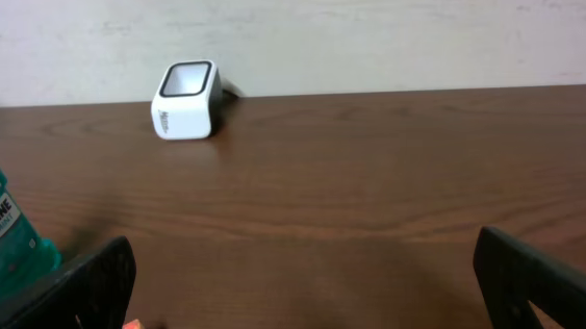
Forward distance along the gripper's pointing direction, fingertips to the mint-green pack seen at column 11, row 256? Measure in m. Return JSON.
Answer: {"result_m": 0.127}
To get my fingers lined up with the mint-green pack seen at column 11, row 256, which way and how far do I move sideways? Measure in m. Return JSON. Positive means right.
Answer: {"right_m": -0.224}
